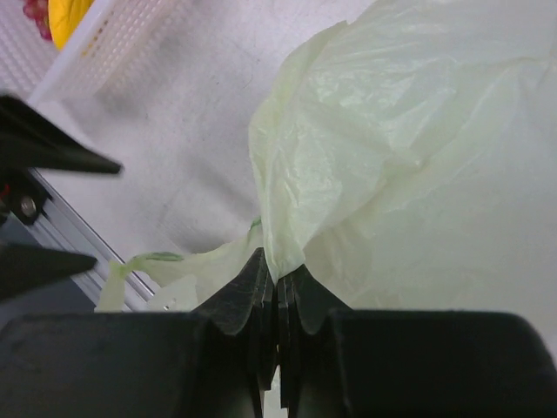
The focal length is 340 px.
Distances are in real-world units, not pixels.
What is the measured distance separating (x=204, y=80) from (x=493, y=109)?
0.294 m

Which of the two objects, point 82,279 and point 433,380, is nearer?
point 433,380

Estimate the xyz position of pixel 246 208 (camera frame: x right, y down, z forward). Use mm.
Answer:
(-34, 1, 391)

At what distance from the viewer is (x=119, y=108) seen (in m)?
0.437

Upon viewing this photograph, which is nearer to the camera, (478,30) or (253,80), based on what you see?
(478,30)

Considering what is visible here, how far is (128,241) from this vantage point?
459 mm

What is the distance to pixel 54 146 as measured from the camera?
0.652ft

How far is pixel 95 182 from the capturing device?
1.533 ft

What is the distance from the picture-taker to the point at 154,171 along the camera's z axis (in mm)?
430

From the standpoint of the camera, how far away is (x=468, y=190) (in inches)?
12.30

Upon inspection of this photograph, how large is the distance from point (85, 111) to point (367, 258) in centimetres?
40.9

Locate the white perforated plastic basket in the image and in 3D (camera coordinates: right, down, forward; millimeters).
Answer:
(113, 43), at (-182, -184, 378)

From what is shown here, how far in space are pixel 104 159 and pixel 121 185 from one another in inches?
10.00

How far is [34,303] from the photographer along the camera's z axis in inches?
21.33

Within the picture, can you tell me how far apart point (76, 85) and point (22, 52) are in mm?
111

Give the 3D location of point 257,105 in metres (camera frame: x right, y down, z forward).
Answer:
(-0.021, -0.110, 0.369)

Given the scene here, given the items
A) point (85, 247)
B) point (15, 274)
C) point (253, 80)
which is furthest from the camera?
point (85, 247)

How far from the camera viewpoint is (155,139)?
0.423 metres

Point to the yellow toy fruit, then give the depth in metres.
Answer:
[69,16], 0.387 metres
